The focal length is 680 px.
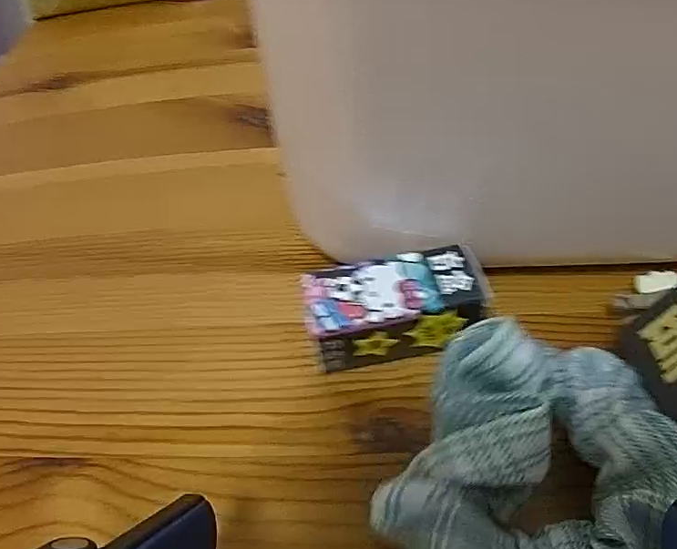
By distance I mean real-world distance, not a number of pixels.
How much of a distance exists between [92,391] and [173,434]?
0.035 meters

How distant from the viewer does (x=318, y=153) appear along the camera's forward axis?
0.189m

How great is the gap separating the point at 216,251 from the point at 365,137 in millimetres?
89

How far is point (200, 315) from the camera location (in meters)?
0.225

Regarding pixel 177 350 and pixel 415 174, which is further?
pixel 177 350

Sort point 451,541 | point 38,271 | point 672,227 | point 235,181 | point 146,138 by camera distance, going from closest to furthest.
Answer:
1. point 451,541
2. point 672,227
3. point 38,271
4. point 235,181
5. point 146,138

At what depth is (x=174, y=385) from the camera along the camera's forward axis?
20.7 cm

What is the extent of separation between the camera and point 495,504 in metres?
0.146

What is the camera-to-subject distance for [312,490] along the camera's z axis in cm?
17.8

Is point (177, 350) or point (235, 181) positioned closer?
point (177, 350)

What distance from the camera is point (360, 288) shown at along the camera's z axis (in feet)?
0.643

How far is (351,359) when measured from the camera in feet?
0.650

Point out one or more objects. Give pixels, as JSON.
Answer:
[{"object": "green plaid fabric scrunchie", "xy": [537, 484]}]

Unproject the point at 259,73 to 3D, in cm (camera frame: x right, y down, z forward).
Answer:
(-4.2, -10.2, 33.5)

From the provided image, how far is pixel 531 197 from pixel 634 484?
88 millimetres

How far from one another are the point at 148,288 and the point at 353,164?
0.306 ft

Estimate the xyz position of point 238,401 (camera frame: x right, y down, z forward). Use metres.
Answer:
(-0.030, 0.037, 0.200)

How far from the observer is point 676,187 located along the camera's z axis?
0.185m
